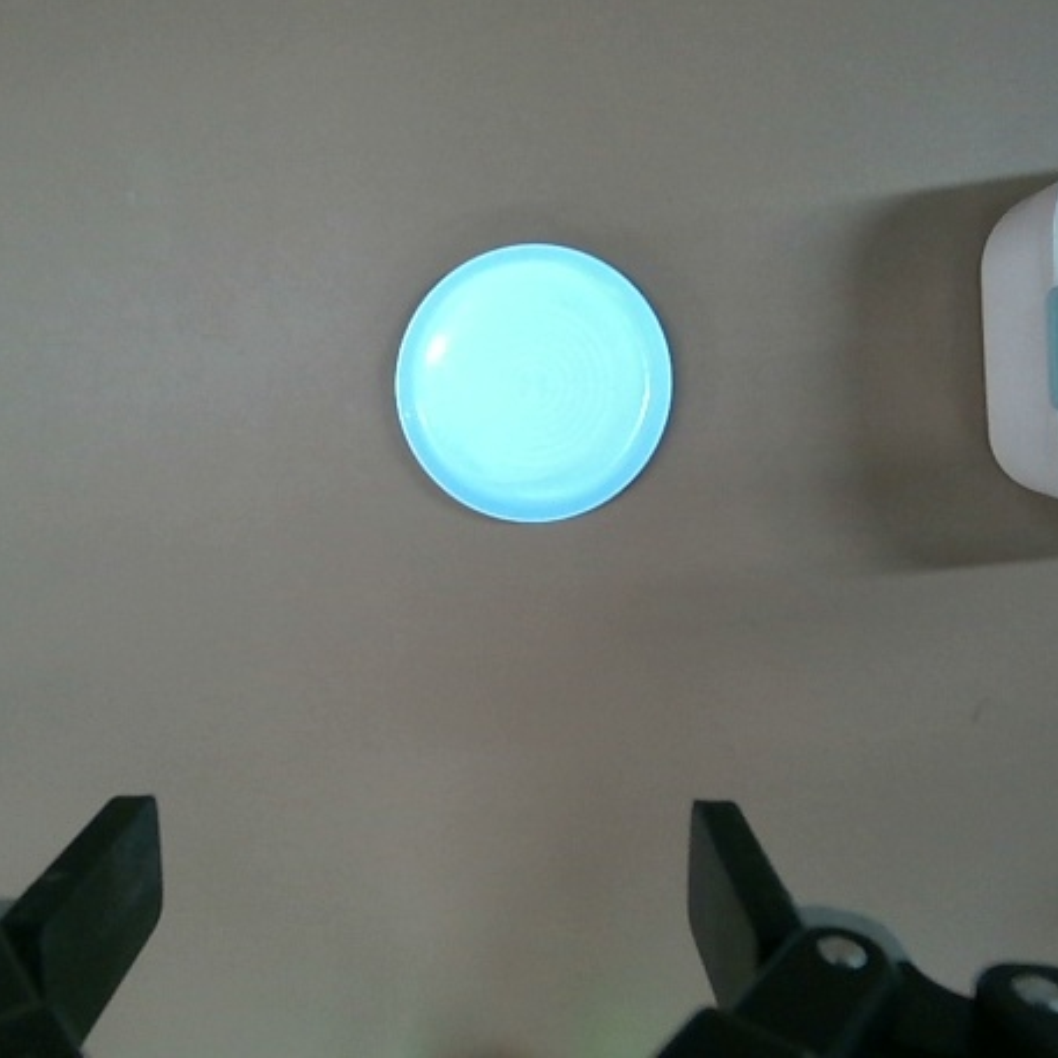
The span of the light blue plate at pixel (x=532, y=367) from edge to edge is 18.6 centimetres.
